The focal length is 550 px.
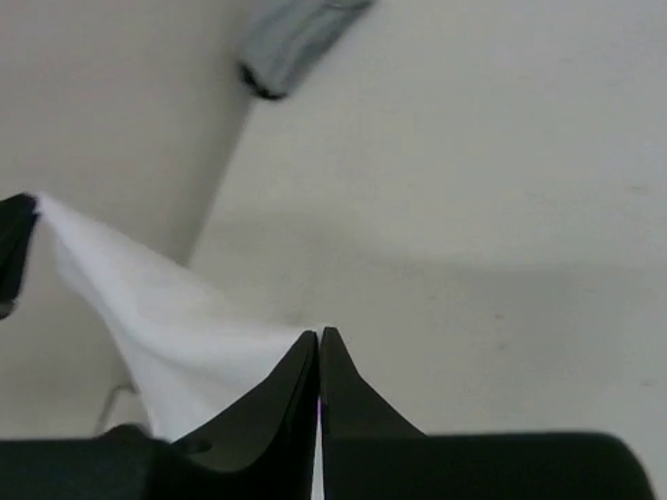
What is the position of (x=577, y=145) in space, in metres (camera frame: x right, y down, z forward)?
(0.204, -0.087, 0.452)

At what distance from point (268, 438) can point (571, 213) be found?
413 millimetres

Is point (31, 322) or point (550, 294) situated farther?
point (31, 322)

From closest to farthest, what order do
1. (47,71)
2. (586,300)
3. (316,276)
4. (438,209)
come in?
(586,300)
(438,209)
(316,276)
(47,71)

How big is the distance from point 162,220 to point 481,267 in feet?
1.902

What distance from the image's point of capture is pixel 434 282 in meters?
0.495

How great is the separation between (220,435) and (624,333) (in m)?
0.368

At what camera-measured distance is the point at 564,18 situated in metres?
0.512

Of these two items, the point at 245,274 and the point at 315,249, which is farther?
the point at 245,274

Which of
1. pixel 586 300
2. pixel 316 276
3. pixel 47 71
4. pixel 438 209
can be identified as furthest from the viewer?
pixel 47 71

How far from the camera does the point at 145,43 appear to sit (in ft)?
2.767

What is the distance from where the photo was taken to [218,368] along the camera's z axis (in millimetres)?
200

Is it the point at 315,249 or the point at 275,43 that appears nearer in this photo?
the point at 315,249

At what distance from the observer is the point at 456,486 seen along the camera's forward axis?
1.23 inches

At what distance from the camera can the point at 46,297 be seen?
0.759 meters

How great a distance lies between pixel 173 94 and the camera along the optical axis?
34.68 inches

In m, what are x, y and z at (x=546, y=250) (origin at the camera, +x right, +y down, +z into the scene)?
(0.171, 0.001, 0.434)

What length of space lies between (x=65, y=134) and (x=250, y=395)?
782 millimetres

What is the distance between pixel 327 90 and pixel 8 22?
41.9 centimetres

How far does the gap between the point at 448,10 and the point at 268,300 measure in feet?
1.284

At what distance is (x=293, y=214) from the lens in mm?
670

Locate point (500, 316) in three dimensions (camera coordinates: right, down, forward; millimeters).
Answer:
(136, 55, 439)

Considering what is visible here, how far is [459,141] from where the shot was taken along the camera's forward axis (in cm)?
54.0
